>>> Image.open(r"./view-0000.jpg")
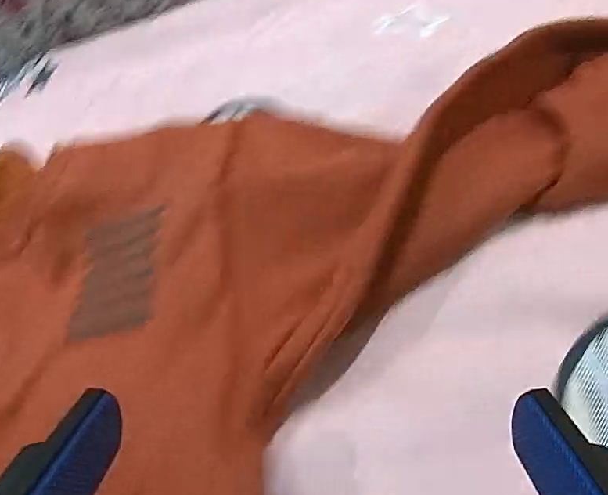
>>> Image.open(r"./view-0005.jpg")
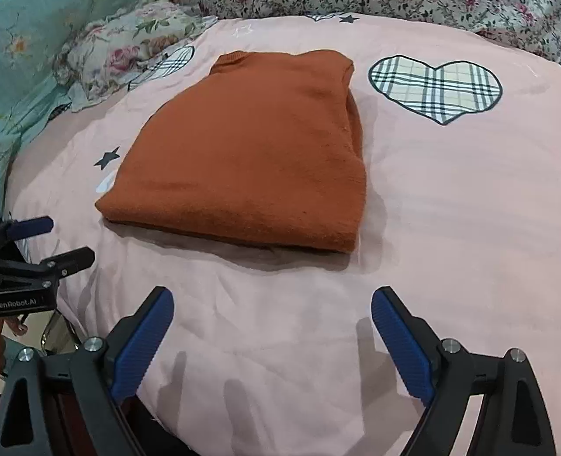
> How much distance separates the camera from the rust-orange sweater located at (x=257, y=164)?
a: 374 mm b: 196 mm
b
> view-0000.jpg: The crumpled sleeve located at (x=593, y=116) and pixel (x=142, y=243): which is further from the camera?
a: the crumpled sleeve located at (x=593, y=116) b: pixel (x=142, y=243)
b
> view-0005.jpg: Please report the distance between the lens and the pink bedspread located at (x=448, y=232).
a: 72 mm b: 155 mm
b
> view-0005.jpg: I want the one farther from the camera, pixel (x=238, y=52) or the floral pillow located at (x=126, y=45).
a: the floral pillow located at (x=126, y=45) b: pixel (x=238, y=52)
a
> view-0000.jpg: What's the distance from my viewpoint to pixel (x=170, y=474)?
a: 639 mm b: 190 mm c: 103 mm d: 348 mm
b
